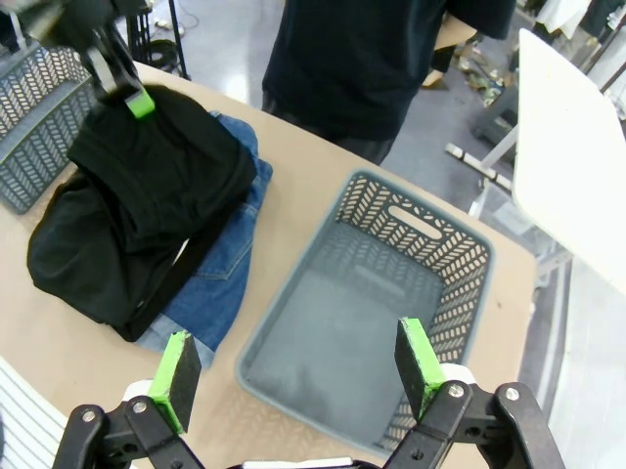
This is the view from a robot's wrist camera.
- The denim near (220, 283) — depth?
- 44.1 cm.
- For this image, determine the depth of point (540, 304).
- 164.3 cm.
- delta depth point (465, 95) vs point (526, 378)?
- 78.9 cm.
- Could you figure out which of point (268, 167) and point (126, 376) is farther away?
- Point (268, 167).
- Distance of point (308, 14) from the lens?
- 54.0 cm.
